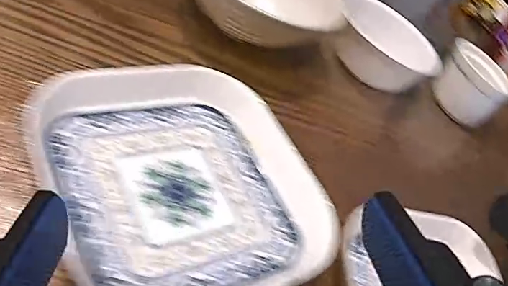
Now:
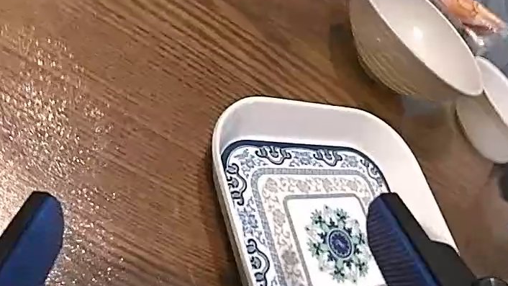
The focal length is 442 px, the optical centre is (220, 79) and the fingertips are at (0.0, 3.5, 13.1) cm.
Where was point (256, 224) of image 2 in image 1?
[82, 184]
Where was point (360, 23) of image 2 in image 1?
out of view
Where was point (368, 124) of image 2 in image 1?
[207, 78]
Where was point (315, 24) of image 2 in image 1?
out of view
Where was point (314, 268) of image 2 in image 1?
[148, 217]
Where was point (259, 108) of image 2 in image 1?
[83, 82]
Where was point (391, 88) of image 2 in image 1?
[246, 41]
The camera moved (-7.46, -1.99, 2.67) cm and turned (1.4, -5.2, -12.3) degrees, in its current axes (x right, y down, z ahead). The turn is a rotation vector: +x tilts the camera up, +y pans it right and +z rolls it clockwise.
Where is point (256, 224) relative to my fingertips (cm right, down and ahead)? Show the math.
In image 1: (82, 184)
Lens distortion: small
With the camera's turn undone = (82, 184) rotated by (-1.4, 5.2, 12.3) degrees = (104, 166)
Parallax in x = 104 - 256 = -152 px
Pixels from centre = 104 - 220 = -116 px
Depth = (focal length × move right - pixels from centre × move ahead) / parallax = (442 × (-7.46) - (-116) × 2.67) / (-152) = (-3297.32 - (-309.72)) / (-152) = -2987.6 / (-152) = 19.7 cm
Right of the camera ≈ 1.7 cm
Down from the camera ≈ 6.7 cm
Offset = (right, down, depth) - fingertips = (1.7, 6.7, 19.7) - (0.0, 3.5, 13.1) = (1.7, 3.2, 6.6) cm
Between the fingers? no
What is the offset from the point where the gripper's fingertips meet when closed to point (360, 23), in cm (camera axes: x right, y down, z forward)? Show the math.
In image 1: out of view, so can't triangulate
Estimated depth ≈ 30.1 cm
Right of the camera ≈ 9.9 cm
Down from the camera ≈ -4.0 cm
Offset = (right, down, depth) - fingertips = (9.9, -4.0, 30.1) - (0.0, 3.5, 13.1) = (9.9, -7.5, 17.0) cm
Between the fingers? no
